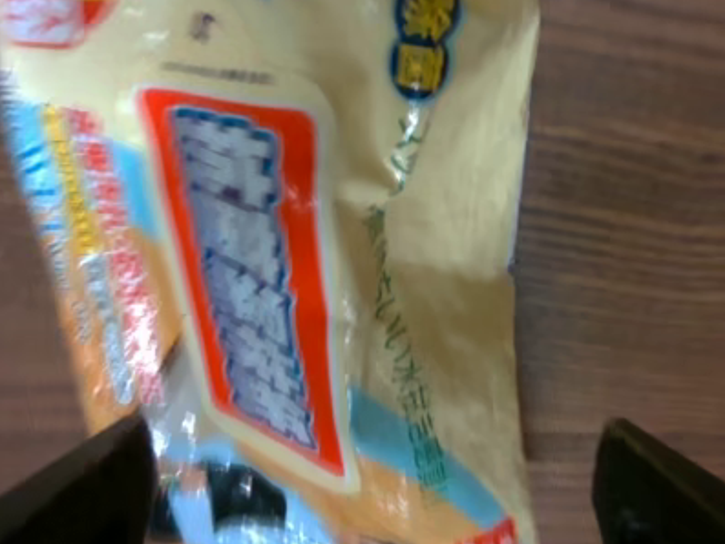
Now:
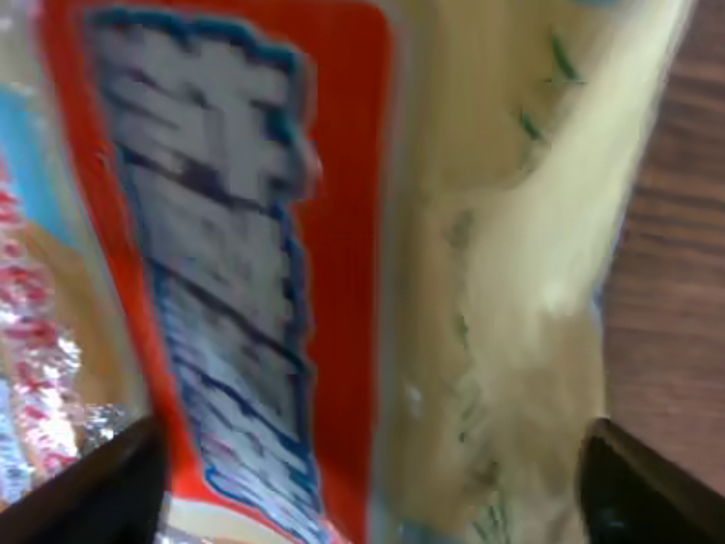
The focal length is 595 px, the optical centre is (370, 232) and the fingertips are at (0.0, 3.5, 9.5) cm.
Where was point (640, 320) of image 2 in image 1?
[540, 298]
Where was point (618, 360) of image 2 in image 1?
[527, 326]
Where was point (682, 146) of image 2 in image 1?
[557, 180]
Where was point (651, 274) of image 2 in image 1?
[544, 267]
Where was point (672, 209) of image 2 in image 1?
[555, 222]
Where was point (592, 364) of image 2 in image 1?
[505, 312]
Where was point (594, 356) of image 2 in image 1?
[507, 308]
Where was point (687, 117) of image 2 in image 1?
[559, 161]
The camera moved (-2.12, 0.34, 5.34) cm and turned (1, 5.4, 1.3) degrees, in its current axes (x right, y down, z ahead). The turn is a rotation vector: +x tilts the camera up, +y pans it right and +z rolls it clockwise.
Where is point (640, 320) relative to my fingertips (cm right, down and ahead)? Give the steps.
In image 1: (540, 298)
Lens distortion: small
With the camera's turn undone = (540, 298) rotated by (-1, -5.4, -1.3) degrees = (483, 304)
Disparity in x = 483 - 640 = -157 px
Pixels from centre = 483 - 370 = 113 px
Depth = (focal length × move right - pixels from centre × move ahead) / disparity = (595 × (-2.12) - 113 × 5.34) / (-157) = (-1261.4 - 603.42) / (-157) = -1864.82 / (-157) = 11.9 cm
Right of the camera = (x - centre x) × depth / focal length = (640 - 370) × 11.9 / 595 = 5.4 cm
Down from the camera = (y - centre y) × depth / focal length = (320 - 232) × 11.9 / 595 = 1.8 cm
From the fingertips = (right, down, depth) - fingertips = (5.4, 1.8, 11.9) - (0.0, 3.5, 9.5) = (5.4, -1.7, 2.4) cm
If I closed now, would that point be between the fingertips? no
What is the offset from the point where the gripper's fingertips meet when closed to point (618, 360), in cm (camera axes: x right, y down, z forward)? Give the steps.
In image 1: (527, 326)
Lens distortion: small
With the camera's turn undone = (527, 326) rotated by (-1, -5.4, -1.3) degrees = (471, 332)
Disparity in x = 471 - 618 = -147 px
Pixels from centre = 471 - 370 = 101 px
Depth = (focal length × move right - pixels from centre × move ahead) / disparity = (595 × (-2.12) - 101 × 5.34) / (-147) = (-1261.4 - 539.34) / (-147) = -1800.74 / (-147) = 12.2 cm
Right of the camera = (x - centre x) × depth / focal length = (618 - 370) × 12.2 / 595 = 5.1 cm
Down from the camera = (y - centre y) × depth / focal length = (360 - 232) × 12.2 / 595 = 2.6 cm
From the fingertips = (right, down, depth) - fingertips = (5.1, 2.6, 12.2) - (0.0, 3.5, 9.5) = (5.1, -0.9, 2.7) cm
If I closed now, would that point be between the fingertips? no
